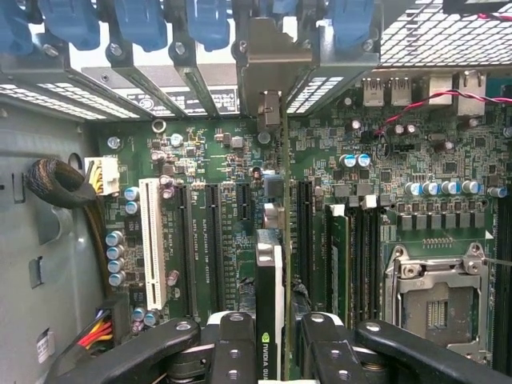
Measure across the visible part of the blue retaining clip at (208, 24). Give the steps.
Real span ≈ 1.2 cm
Edges: (188, 26), (229, 23)
Apparent span = √((229 − 188)² + (26 − 23)²) = 41 px
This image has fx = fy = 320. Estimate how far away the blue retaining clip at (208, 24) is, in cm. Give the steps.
Distance from the camera = focal length × real span / apparent span = 320 × 1.2 / 41 = 9.4 cm
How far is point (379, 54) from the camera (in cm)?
10.4
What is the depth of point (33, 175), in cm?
14.8
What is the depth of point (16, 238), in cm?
14.3
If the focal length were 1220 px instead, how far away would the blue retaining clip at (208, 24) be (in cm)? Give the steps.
Distance from the camera = focal length × real span / apparent span = 1220 × 1.2 / 41 = 35.7 cm
